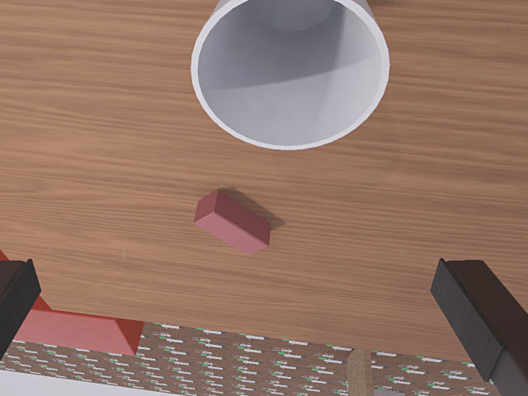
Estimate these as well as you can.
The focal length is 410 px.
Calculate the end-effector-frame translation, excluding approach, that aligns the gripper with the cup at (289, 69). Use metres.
Right: 0.033 m; up: 0.007 m.

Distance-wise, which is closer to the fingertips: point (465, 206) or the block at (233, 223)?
The block at (233, 223).

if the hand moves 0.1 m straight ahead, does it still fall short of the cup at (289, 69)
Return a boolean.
True

